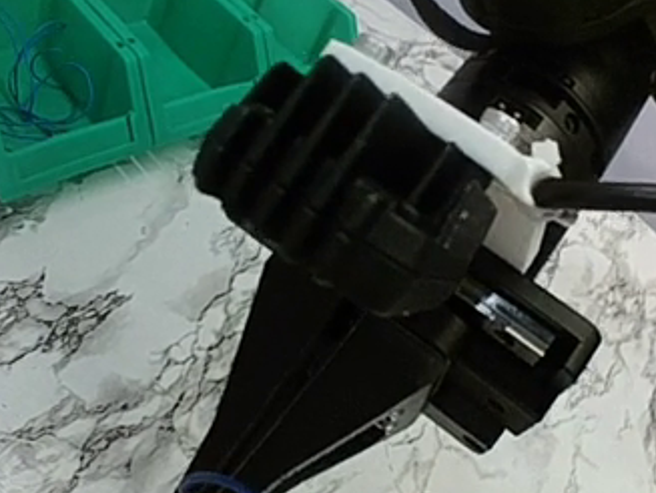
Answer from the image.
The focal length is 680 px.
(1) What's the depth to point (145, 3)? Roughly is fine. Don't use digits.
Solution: fifty-eight centimetres
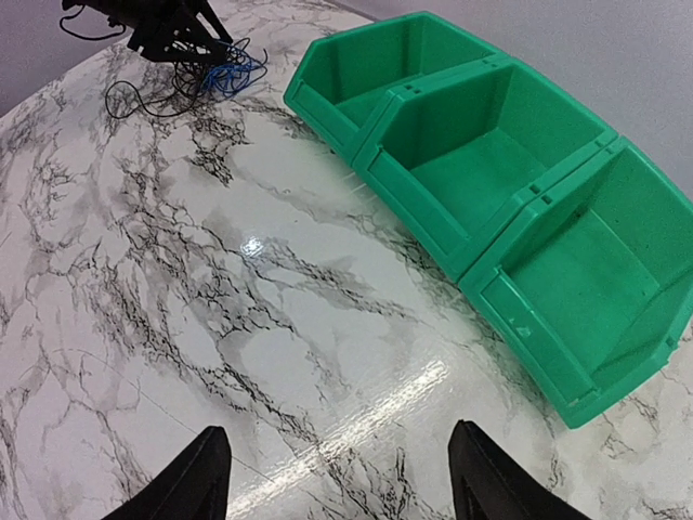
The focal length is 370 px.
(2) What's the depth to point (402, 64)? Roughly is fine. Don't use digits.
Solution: thirty-seven centimetres
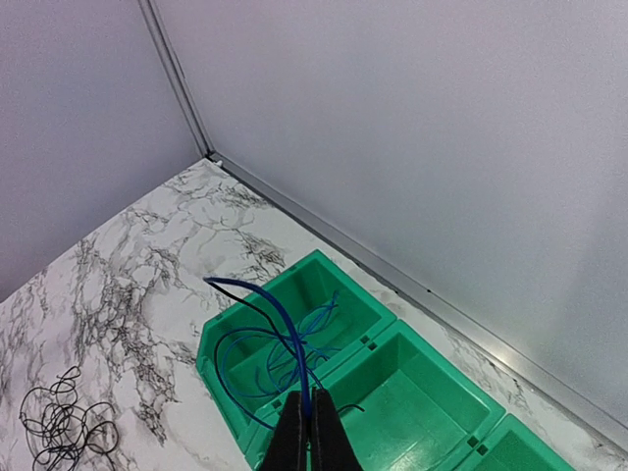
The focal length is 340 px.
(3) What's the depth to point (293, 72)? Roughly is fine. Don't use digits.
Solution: thirty-five centimetres
